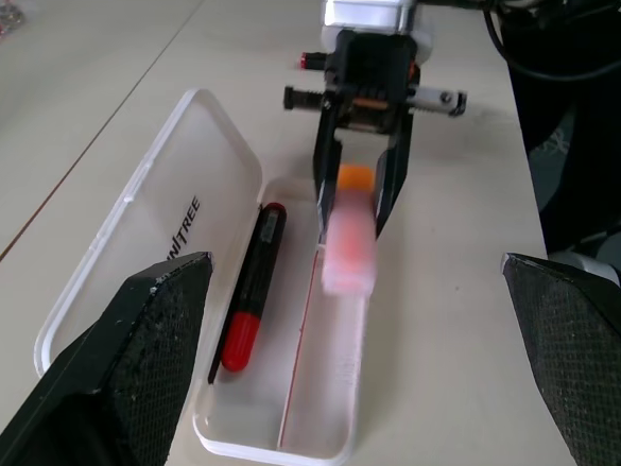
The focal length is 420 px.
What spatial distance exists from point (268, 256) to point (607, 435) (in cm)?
23.1

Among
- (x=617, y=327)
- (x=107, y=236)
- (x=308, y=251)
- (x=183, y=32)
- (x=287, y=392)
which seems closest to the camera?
(x=617, y=327)

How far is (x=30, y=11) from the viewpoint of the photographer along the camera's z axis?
52.5cm

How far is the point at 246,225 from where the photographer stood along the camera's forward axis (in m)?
0.305

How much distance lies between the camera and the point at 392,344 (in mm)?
261

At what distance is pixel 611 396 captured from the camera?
6.3cm

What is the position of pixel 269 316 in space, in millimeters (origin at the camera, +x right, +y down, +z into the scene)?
(-27, 54, 270)

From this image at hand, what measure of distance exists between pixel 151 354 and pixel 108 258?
14.2cm

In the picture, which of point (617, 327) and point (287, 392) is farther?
point (287, 392)

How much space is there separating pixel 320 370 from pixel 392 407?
46mm

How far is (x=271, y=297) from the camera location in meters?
0.280

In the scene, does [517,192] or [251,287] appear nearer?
[251,287]

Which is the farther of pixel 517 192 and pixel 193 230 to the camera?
pixel 517 192

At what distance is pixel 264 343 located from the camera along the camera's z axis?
0.258 meters

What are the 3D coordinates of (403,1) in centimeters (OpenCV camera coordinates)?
(4.6, -11.3, 20.3)

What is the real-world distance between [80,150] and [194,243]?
0.191m

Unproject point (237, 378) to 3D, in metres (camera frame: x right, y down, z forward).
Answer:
(-0.043, 0.085, 0.245)

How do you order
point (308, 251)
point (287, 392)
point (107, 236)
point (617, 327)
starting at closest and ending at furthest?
1. point (617, 327)
2. point (107, 236)
3. point (287, 392)
4. point (308, 251)

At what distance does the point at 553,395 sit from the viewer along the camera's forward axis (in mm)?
80

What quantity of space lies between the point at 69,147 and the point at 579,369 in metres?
0.406

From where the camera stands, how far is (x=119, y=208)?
0.203 meters

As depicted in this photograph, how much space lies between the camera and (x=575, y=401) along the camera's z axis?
72 millimetres

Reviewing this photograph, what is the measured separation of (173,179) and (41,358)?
117 millimetres
